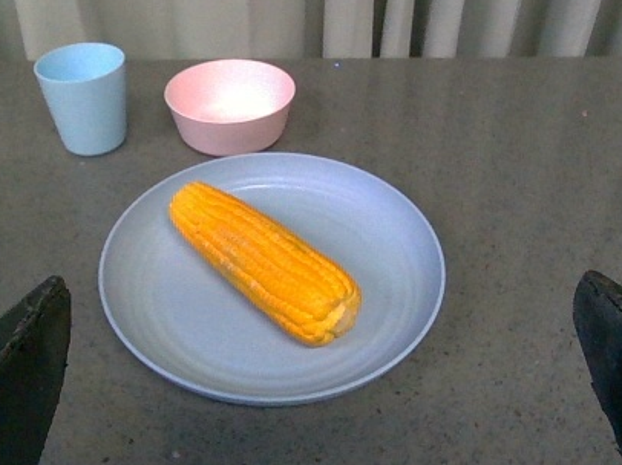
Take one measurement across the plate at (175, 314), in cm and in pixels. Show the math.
Actual size ≈ 21.4 cm
Opposite edges: (98, 279), (445, 279)
Size in pixels = 445 − 98 = 347 px
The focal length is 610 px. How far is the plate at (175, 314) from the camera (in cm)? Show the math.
Depth = focal length × actual size / size in pixels = 610 × 21.4 / 347 = 37.6 cm
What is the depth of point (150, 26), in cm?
72.3
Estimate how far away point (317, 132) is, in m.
0.576
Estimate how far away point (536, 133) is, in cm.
57.3
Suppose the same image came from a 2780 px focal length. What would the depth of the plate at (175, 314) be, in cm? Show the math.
Depth = focal length × actual size / size in pixels = 2780 × 21.4 / 347 = 171.4 cm
